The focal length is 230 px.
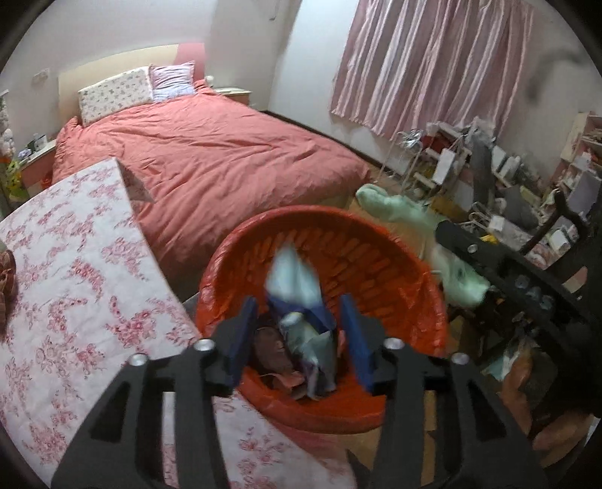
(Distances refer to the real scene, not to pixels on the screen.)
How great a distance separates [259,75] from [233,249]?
294.0 centimetres

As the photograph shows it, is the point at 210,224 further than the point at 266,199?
No

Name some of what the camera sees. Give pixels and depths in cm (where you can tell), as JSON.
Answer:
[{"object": "blue-and-white wrapper", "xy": [297, 286]}, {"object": "red bin", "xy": [376, 241], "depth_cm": 30.3}]

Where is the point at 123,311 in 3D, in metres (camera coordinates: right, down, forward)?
(-0.151, 0.056, 0.149)

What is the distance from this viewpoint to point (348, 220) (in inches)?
12.09

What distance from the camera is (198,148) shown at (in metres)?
0.883

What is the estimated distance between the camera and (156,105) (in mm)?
1296

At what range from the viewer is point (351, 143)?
2338 millimetres

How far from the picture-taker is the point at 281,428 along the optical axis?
133mm

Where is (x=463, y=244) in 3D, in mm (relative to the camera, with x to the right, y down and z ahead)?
(95, -1, 111)

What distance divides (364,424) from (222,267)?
19.1cm

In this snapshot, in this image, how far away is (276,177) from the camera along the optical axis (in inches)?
31.05

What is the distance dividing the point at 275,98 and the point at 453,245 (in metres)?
3.171

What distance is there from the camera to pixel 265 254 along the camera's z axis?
30.9 cm

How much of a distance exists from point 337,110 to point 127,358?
2.612m

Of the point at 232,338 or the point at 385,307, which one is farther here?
the point at 385,307

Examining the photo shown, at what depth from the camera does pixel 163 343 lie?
143mm

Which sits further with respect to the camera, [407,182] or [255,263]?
[407,182]
